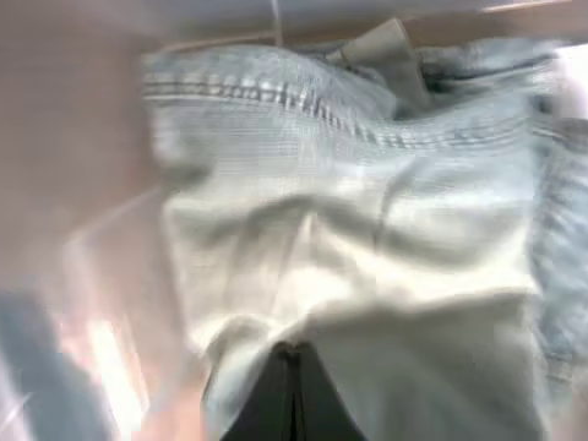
Input: How far is point (x=14, y=408) from where the picture was taken?
A) 169.5 centimeters
B) 52.2 centimeters
C) 94.1 centimeters
D) 29.0 centimeters
Output: D) 29.0 centimeters
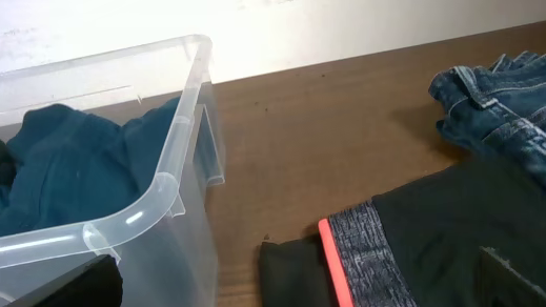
Input: How far is point (x=231, y=146) from where the picture was taken?
A) 43.2 centimeters
B) 10.5 centimeters
C) 21.3 centimeters
D) 87.7 centimeters
Output: A) 43.2 centimeters
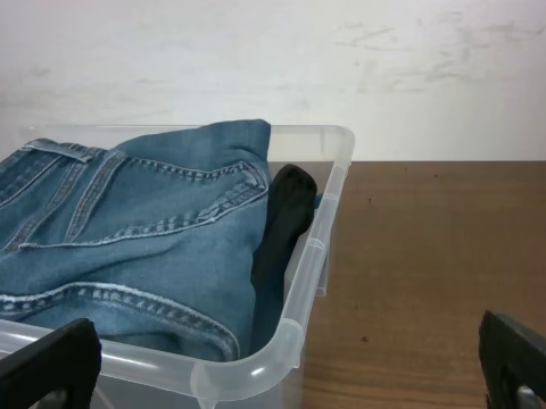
Input: How far is point (x=42, y=318) from where the picture was taken?
A) 19.7 centimeters
B) 67.0 centimeters
C) 44.5 centimeters
D) 29.6 centimeters
Output: A) 19.7 centimeters
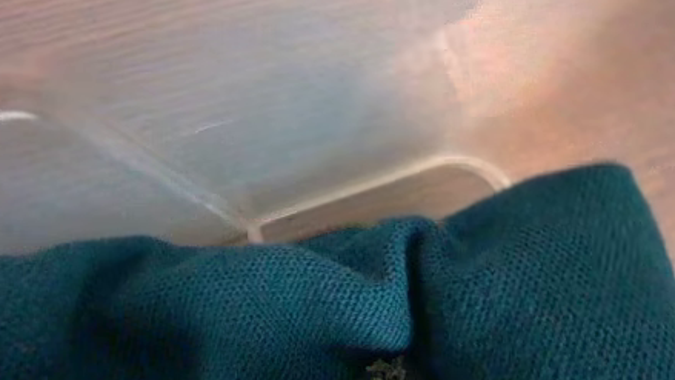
Input: How far is point (x=617, y=108) from where the picture was taken?
A) 25.9 centimeters
B) 15.8 centimeters
C) 42.4 centimeters
Output: B) 15.8 centimeters
